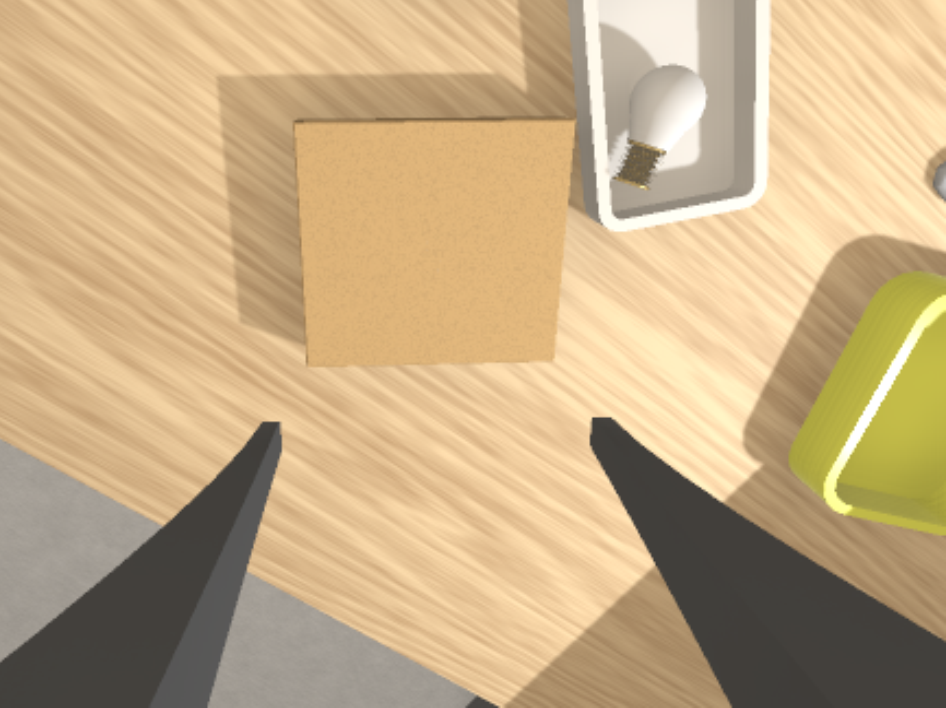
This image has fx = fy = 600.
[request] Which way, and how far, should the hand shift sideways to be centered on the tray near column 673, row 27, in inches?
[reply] 4.2in to the right.
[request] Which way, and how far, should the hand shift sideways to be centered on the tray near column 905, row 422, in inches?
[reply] 10.3in to the right.
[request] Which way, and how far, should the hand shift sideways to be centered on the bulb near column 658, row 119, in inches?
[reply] 3.7in to the right.
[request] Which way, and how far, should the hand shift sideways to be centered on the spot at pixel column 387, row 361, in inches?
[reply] 0.5in to the left.
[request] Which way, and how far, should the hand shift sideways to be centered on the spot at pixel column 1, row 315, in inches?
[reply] 7.7in to the left.
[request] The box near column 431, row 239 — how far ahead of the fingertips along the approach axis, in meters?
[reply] Approx. 0.115m.
